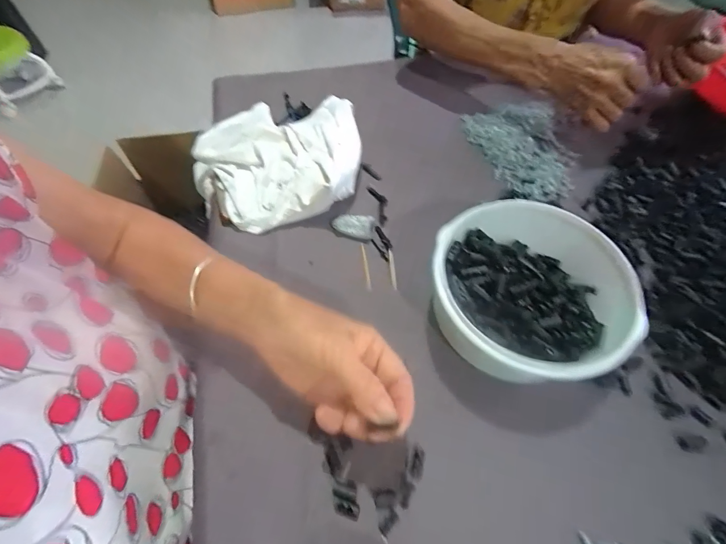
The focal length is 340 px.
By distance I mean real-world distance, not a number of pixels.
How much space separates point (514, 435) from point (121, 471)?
0.978ft

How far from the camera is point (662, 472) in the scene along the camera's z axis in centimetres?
27.5

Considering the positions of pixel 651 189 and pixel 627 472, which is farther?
pixel 651 189

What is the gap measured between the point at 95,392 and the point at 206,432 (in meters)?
0.10

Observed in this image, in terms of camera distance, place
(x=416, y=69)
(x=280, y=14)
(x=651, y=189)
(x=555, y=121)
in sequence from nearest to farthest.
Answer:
(x=651, y=189) → (x=555, y=121) → (x=416, y=69) → (x=280, y=14)

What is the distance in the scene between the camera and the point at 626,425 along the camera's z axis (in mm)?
292

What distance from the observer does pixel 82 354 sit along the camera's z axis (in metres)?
0.21

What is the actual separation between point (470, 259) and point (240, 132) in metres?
0.34

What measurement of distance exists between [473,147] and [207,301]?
1.299 ft

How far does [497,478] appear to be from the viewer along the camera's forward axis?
0.28 meters

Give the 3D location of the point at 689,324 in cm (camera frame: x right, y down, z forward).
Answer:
(30.9, 5.0, 32.6)

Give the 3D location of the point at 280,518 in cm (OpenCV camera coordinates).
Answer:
(-6.2, 18.6, 26.0)

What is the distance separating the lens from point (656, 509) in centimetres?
26.1

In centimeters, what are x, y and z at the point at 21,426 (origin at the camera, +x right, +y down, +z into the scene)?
(-17.2, 7.8, 17.3)

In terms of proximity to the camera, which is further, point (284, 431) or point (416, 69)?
point (416, 69)

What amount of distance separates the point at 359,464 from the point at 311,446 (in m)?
0.04

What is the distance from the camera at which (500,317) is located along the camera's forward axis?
303mm

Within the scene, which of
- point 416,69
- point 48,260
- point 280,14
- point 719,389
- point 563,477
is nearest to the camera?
point 48,260

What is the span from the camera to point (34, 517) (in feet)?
0.56

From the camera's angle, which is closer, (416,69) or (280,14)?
(416,69)

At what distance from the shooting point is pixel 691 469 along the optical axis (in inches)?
10.83

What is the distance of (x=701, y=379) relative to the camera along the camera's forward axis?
1.008ft

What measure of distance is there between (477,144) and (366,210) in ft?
0.64
